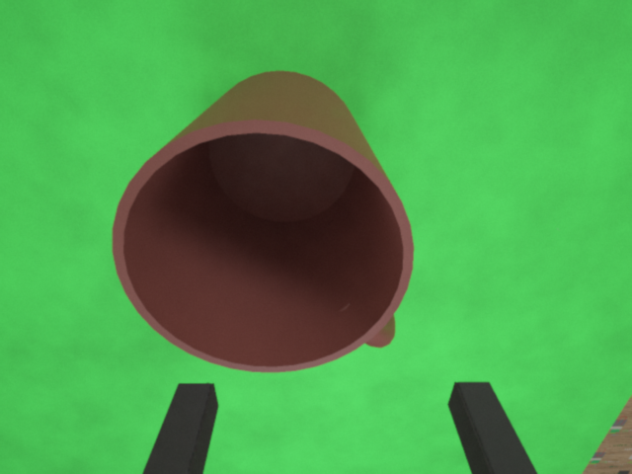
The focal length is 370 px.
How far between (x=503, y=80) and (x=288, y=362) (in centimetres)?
17.2

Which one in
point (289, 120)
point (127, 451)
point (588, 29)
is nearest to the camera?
point (289, 120)

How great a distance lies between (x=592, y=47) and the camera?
0.18m

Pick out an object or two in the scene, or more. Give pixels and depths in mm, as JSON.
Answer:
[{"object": "mug", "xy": [266, 232], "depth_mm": 204}]

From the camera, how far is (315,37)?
17.6 centimetres

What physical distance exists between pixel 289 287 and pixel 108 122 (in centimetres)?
12.9

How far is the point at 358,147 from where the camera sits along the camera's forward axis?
9.6cm

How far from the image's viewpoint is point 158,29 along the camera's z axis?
0.17 metres

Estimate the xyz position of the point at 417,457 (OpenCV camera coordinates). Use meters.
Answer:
(0.096, 0.209, 0.351)

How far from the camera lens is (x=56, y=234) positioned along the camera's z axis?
0.730 ft

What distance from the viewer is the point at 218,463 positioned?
345 mm

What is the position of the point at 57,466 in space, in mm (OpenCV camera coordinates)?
(-236, 210, 339)

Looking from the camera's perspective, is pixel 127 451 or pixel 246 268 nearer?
pixel 246 268

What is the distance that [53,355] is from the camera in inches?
10.68

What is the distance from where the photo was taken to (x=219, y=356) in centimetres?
12.4

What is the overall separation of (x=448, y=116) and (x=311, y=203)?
8.7 centimetres

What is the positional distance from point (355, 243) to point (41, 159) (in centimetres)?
17.5

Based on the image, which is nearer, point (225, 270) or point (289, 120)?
point (289, 120)
